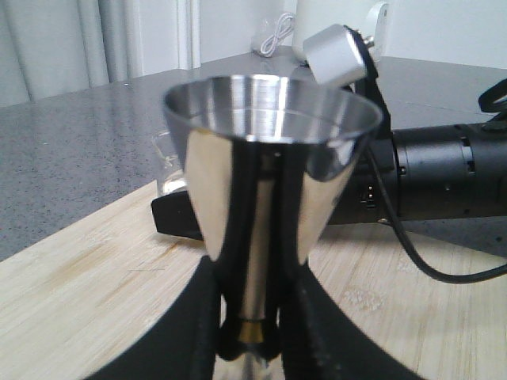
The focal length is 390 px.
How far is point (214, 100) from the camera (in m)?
0.099
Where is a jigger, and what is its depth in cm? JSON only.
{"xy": [268, 146], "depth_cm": 6.3}
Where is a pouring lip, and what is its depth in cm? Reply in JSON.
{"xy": [254, 138], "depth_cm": 6.3}
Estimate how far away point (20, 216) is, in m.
0.299
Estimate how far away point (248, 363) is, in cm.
9.5
